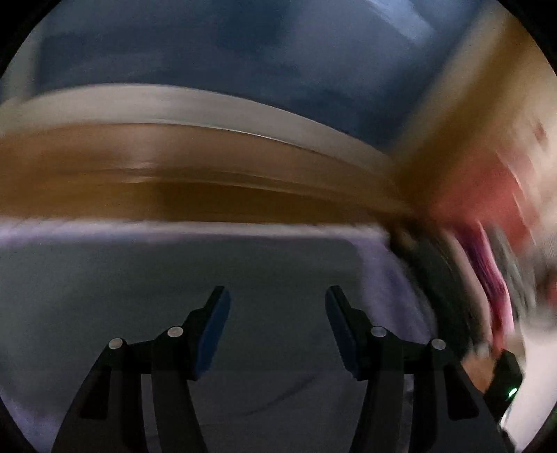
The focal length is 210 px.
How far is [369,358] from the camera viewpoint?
0.215 ft

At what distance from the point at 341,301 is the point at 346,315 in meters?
0.011

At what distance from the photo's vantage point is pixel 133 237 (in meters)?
0.217

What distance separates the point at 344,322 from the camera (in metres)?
0.087

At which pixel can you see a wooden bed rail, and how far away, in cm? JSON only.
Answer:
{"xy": [174, 174], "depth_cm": 21.0}

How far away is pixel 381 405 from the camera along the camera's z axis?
0.133 feet

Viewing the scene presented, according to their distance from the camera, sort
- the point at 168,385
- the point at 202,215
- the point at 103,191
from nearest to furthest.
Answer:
the point at 168,385 < the point at 103,191 < the point at 202,215

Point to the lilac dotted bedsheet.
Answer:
(393, 265)

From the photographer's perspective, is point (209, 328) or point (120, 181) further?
point (120, 181)

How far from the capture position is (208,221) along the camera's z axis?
26.5cm

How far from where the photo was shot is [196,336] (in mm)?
73

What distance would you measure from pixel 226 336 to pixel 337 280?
181 mm

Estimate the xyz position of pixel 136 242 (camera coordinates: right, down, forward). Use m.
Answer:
(-0.170, 0.009, 0.216)

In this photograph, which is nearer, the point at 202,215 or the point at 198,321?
the point at 198,321

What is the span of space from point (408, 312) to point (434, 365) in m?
0.335

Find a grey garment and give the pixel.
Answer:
(174,286)

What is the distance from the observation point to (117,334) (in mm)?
153

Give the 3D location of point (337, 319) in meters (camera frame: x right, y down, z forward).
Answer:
(0.029, 0.042, 0.096)

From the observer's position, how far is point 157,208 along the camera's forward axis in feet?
0.735

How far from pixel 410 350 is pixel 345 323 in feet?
0.106
